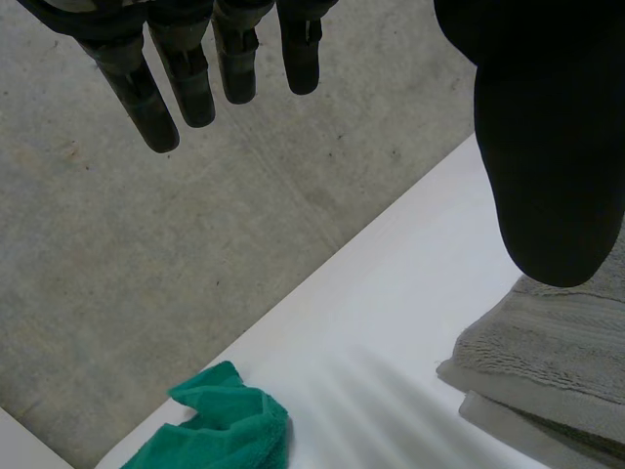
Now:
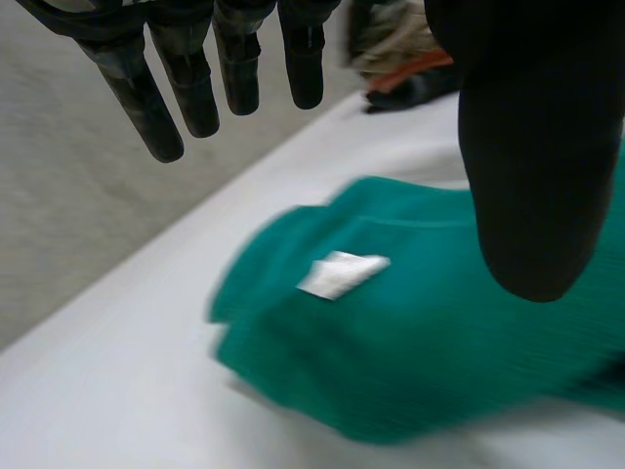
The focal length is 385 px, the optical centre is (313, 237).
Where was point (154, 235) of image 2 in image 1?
[348, 239]
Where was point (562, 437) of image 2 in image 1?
out of view
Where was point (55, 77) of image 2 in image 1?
[264, 98]
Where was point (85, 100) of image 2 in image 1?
[287, 115]
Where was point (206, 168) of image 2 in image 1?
[393, 169]
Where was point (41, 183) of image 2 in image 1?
[255, 194]
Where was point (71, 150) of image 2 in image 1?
[278, 162]
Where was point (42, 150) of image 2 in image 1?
[256, 165]
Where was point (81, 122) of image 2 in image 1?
[285, 136]
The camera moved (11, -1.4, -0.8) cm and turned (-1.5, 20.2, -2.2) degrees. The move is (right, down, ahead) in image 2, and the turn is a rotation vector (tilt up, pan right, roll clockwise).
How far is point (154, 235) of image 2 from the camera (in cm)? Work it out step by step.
Same point in image 1: (348, 239)
Lens distortion: small
Corrected for the turn = (348, 239) rotated by (1.5, -20.2, 2.2) degrees = (210, 227)
Parallax in x = 210 - 154 = 56 px
Pixels from centre = 210 - 313 = -103 px
Depth = (focal length * move right - pixels from centre * move ahead) / parallax = (385 * 11 - (-103) * (-0.8)) / 56 = (4235 - 82.4) / 56 = 4152.6 / 56 = 74.2 cm
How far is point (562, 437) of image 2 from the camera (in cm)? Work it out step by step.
Same point in image 1: out of view, so can't triangulate
Depth by eye: about 16.2 cm
